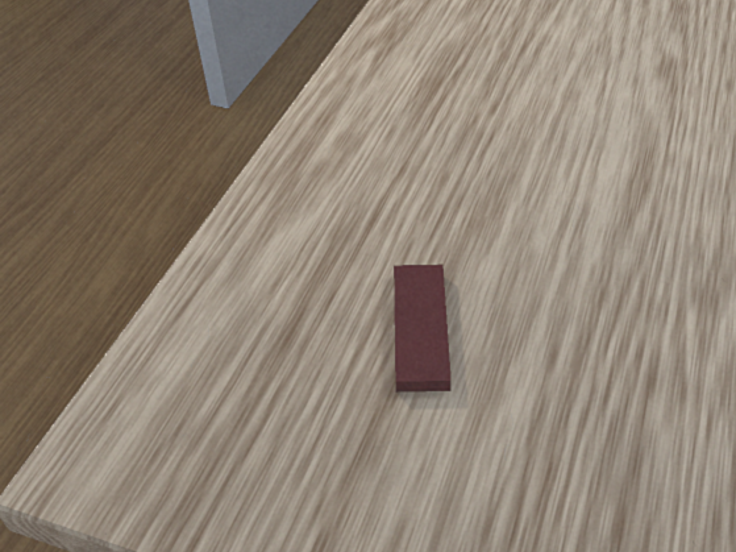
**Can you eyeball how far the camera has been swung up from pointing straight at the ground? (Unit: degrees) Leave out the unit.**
43

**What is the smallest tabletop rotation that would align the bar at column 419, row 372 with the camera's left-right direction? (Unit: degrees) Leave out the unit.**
89

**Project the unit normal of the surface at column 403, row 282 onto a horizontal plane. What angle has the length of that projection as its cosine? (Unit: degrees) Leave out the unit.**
90

